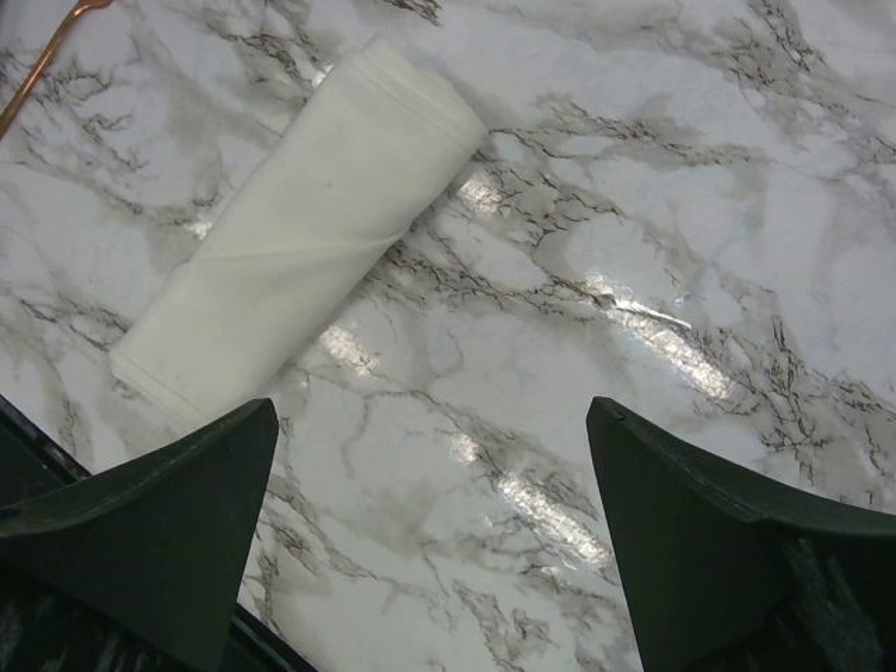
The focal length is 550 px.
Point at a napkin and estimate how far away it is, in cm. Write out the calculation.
Position in the image: (384, 133)
Edge pixels: (167, 410), (432, 73)
Apparent span = √((432 - 167)² + (410 - 73)²) = 429 px
True span ≈ 25.5 cm
Distance from the camera = focal length · true span / apparent span = 550 · 25.5 / 429 = 32.7 cm
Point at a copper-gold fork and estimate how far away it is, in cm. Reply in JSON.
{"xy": [30, 80], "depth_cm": 35.8}
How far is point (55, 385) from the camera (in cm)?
37.9
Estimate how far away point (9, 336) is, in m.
0.381
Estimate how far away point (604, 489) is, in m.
0.136
